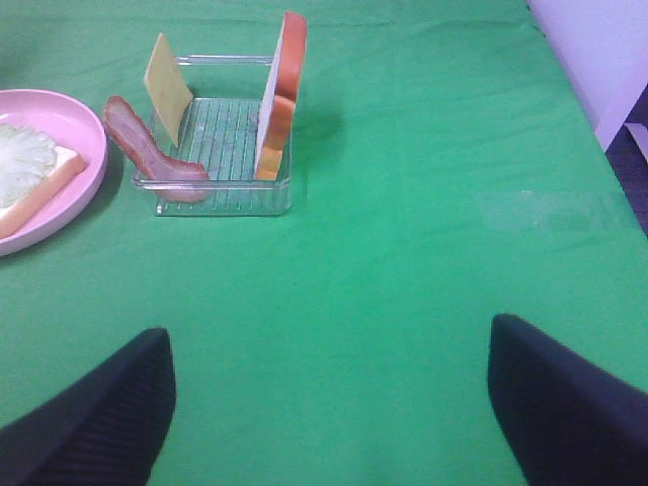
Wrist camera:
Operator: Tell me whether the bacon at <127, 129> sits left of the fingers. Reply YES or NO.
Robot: YES
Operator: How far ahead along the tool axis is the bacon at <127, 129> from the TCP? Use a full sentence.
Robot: Projected onto the approach axis, the distance from the fingertips to the bacon at <127, 129> comes to 32.9 centimeters.
